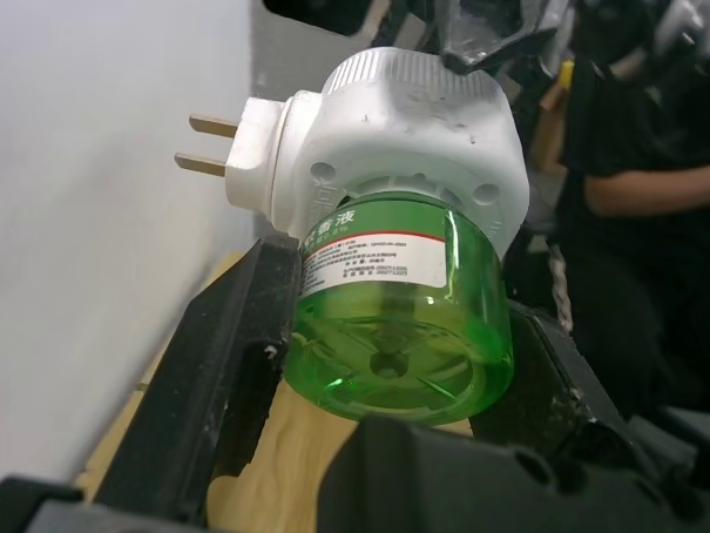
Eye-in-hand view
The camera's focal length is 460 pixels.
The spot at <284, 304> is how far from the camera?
The depth is 7.1 cm.
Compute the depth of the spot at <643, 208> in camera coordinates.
The spot at <643, 208> sits about 89.2 cm away.
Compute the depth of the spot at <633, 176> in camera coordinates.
Maybe 88.5 cm.
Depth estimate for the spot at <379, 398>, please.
Depth: 8.8 cm.
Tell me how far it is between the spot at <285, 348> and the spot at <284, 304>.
roughly 0.8 cm
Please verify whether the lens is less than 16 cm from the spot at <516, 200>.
yes
